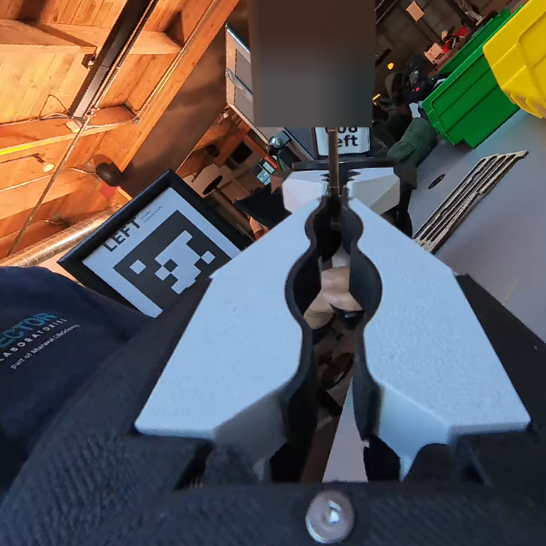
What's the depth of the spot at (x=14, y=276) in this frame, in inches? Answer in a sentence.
The spot at (x=14, y=276) sits 16.1 in from the camera.
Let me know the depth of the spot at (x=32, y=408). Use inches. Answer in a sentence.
The spot at (x=32, y=408) lies at roughly 11.9 in from the camera.
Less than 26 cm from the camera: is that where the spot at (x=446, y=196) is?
No
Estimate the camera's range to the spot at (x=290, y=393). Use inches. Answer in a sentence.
Seen from the camera, the spot at (x=290, y=393) lies at a depth of 2.9 in.
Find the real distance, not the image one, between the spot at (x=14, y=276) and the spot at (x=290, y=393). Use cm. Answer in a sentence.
Measured point to point, the spot at (x=14, y=276) and the spot at (x=290, y=393) are 40.5 cm apart.
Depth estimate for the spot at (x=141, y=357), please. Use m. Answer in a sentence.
Looking through the camera, the spot at (x=141, y=357) is about 0.083 m away.
